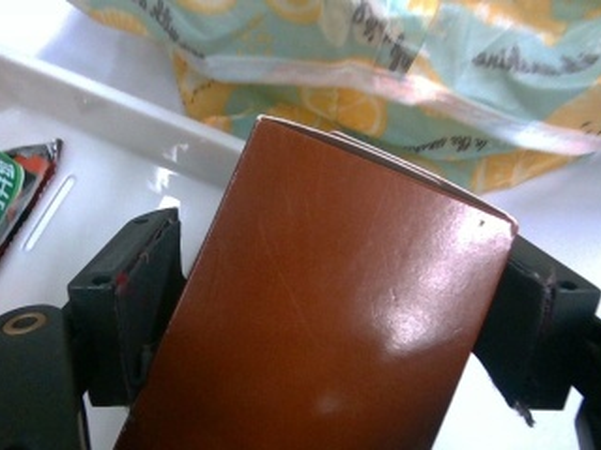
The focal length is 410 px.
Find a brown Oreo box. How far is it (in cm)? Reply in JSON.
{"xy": [316, 344], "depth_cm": 7.0}
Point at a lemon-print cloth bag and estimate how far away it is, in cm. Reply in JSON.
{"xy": [494, 89], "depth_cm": 9.9}
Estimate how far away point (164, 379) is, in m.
0.072
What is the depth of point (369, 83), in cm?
10.4
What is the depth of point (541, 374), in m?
0.072
